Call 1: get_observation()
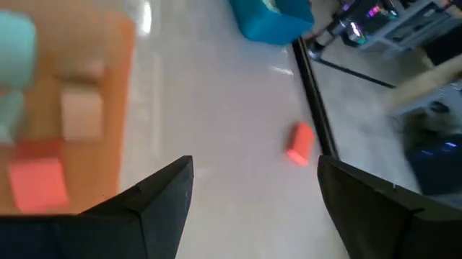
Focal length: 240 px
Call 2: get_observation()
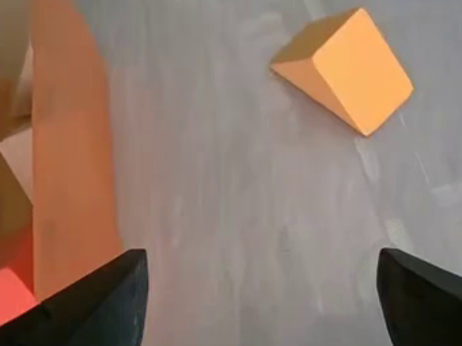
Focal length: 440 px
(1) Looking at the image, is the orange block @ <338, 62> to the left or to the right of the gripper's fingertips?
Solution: Right.
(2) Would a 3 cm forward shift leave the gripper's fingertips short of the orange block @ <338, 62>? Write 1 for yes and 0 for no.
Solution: 1
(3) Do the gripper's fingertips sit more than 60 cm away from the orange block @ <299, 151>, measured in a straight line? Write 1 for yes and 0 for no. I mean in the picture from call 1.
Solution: 0
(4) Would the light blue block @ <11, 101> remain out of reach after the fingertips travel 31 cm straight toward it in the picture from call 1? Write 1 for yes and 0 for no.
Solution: 0
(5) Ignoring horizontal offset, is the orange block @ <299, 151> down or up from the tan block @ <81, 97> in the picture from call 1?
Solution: Down.
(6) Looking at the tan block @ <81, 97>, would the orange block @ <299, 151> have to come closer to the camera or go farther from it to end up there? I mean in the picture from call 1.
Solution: Closer.
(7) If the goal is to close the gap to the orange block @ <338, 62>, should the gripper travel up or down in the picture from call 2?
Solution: Up.
